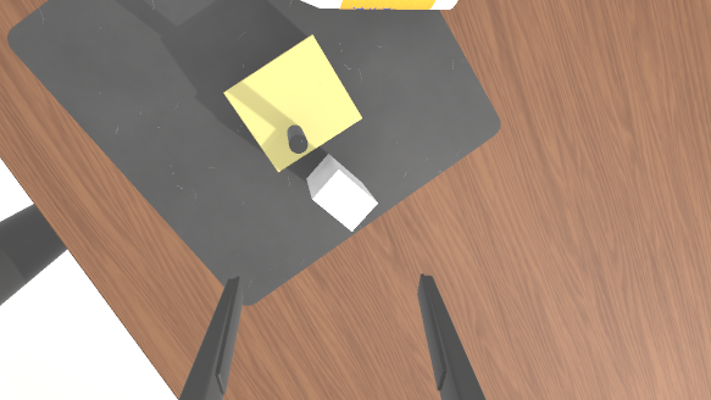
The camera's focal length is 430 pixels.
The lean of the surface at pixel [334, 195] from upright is 90 deg.
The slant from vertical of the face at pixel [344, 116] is 90 deg.
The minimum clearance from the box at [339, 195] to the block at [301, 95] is 1.5 centimeters.
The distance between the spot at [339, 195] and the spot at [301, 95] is 7.3 centimeters.
